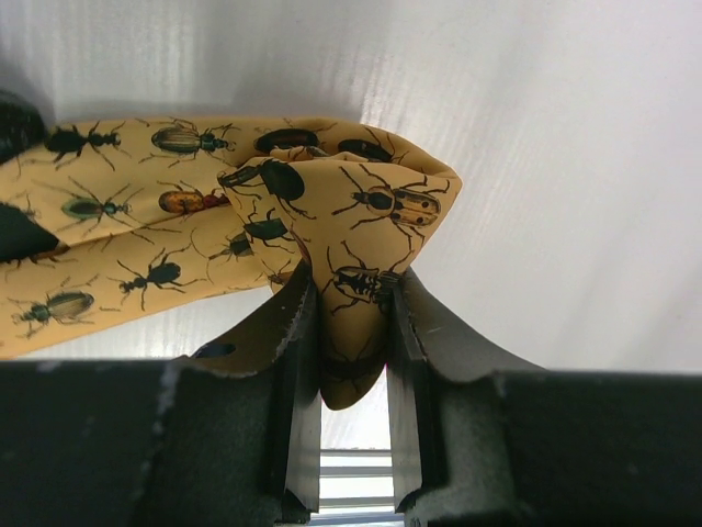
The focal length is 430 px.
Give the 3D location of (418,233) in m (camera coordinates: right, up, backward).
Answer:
(0.017, 0.011, -0.125)

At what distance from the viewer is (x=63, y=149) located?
0.14m

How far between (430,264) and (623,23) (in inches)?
5.53

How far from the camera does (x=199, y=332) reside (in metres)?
0.19

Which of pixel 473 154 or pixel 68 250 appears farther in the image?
pixel 473 154

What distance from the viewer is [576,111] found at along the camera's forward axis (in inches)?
7.93

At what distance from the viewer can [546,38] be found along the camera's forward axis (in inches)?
7.33

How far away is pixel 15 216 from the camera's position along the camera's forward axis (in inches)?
5.42

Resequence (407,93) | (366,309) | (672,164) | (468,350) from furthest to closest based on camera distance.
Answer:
(672,164) > (407,93) > (366,309) > (468,350)

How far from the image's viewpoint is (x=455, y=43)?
17.7cm

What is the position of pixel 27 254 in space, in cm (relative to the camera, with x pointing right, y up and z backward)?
(-11.6, 0.7, -14.6)

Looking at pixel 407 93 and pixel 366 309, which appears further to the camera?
pixel 407 93

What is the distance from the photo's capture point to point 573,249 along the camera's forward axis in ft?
0.75

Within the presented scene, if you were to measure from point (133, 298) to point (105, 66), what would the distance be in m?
0.08

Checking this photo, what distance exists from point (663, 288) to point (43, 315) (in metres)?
0.31

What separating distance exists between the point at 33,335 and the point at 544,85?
23.1 centimetres

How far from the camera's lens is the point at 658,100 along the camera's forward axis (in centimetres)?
21.2

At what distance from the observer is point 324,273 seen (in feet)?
0.39

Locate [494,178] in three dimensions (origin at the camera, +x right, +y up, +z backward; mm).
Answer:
(64, 45, -203)

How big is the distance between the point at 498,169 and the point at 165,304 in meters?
0.16

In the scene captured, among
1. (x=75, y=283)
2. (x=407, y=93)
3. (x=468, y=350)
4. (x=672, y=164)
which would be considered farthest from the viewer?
(x=672, y=164)

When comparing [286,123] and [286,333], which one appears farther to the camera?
[286,123]

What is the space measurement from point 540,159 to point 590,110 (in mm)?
33
